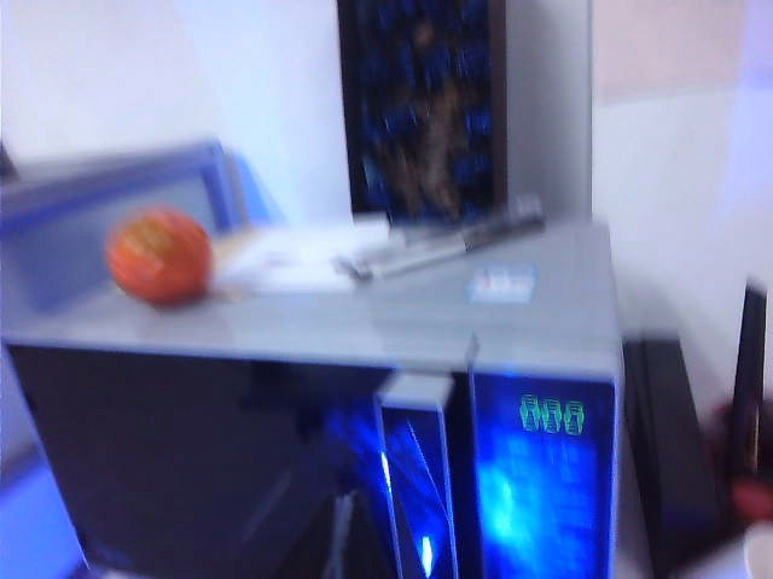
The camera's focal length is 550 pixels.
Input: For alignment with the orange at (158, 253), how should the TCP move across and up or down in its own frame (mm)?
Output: Left 175 mm, then down 114 mm
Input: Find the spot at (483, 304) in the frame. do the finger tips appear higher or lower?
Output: Lower
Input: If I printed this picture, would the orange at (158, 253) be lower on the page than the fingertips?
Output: No
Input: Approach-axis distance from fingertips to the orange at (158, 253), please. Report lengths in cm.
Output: 30.3 cm
